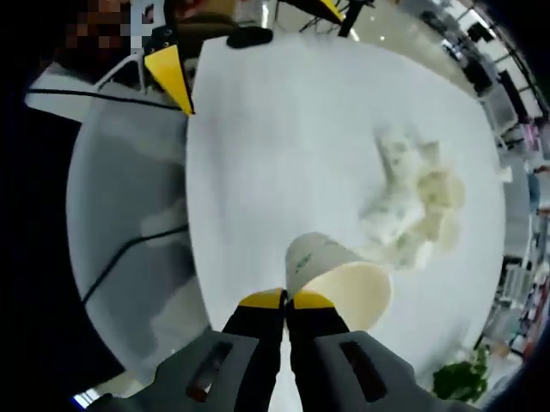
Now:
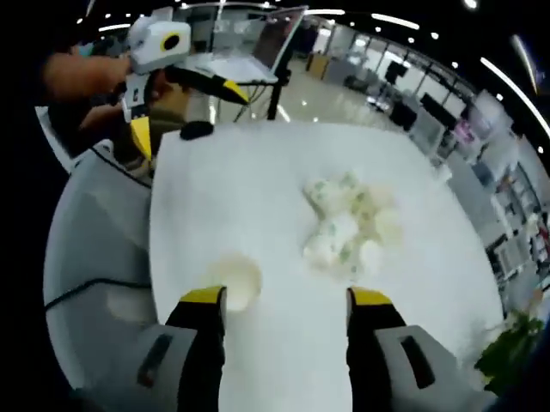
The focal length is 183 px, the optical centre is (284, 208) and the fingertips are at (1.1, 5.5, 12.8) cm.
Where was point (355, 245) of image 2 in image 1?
[416, 237]
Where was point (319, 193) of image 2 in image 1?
[397, 157]
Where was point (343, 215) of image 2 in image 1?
[414, 196]
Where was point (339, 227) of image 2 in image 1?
[408, 212]
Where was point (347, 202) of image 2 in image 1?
[420, 174]
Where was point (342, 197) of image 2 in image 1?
[418, 170]
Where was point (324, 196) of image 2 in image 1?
[401, 163]
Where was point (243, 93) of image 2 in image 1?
[334, 8]
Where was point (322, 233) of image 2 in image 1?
[389, 210]
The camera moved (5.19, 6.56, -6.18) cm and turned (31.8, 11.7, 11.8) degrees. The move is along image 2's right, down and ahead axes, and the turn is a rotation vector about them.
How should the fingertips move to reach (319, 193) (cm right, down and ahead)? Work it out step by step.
In image 1: (397, 157)
Lens distortion: too large to triangulate
Depth ≈ 34.5 cm
Right of the camera = (x - centre x) · depth / focal length = (319 - 284) · 34.5 / 183 = 6.6 cm
Down from the camera = (y - centre y) · depth / focal length = (193 - 208) · 34.5 / 183 = -2.8 cm
Offset = (right, down, depth) - fingertips = (6.6, -2.8, 34.5) - (1.1, 5.5, 12.8) = (5.5, -8.3, 21.7) cm
Between the fingers? no
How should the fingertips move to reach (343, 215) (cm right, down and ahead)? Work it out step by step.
In image 1: (414, 196)
Lens distortion: too large to triangulate
Depth ≈ 29.6 cm
Right of the camera ≈ 9.9 cm
Down from the camera ≈ 1.1 cm
Offset = (right, down, depth) - fingertips = (9.9, 1.1, 29.6) - (1.1, 5.5, 12.8) = (8.8, -4.4, 16.8) cm
Between the fingers? no
